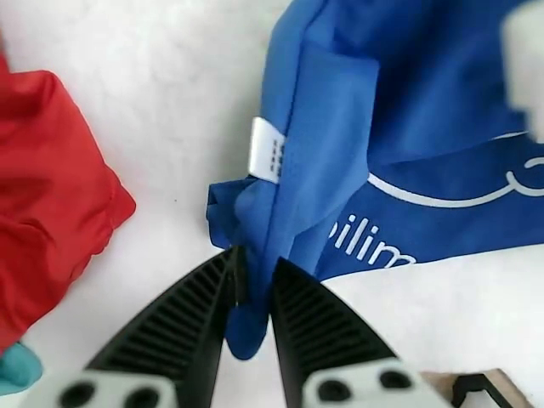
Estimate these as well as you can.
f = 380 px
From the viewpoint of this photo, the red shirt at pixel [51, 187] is 17.2 cm away.
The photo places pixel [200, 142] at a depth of 19.2 cm.
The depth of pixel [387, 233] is 18.9 cm.
